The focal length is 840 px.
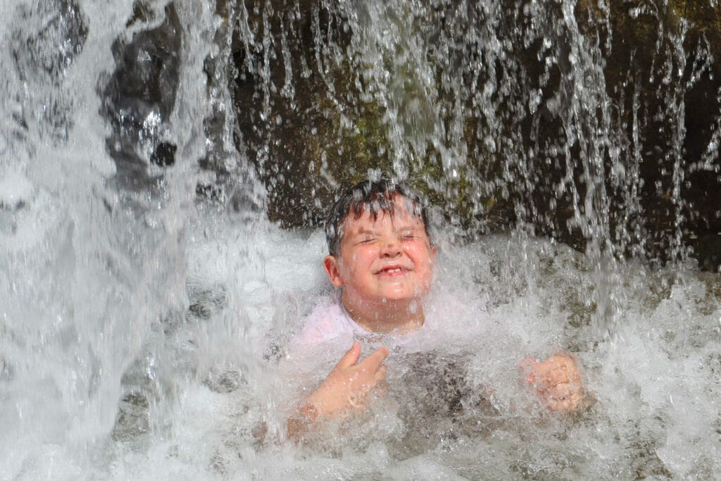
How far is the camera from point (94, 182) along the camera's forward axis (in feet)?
12.4

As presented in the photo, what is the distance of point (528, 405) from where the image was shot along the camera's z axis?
2.83m

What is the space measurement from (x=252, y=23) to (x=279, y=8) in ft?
0.45

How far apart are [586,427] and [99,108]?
2.44 meters

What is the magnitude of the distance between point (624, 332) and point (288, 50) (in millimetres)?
1891

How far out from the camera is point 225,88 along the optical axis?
3.80 meters

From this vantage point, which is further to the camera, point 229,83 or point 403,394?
point 229,83

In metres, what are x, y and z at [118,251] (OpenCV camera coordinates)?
(-1.08, 0.05, 3.78)

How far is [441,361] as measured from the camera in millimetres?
3133

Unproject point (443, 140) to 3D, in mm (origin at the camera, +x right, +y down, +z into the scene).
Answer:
(391, -469, 3953)

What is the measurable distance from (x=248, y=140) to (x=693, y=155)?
1.98 metres

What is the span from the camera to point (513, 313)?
3564 millimetres

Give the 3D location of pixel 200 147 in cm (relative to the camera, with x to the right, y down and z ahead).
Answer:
(-75, -43, 394)

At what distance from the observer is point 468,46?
3.72 metres

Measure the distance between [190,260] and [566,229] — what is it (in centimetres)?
177

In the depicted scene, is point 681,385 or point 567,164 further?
point 567,164

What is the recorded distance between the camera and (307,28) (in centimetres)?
377

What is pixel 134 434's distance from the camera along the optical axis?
2785mm

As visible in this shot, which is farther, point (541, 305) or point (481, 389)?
point (541, 305)

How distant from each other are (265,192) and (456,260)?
0.97 meters

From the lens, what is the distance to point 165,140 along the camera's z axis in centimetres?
385
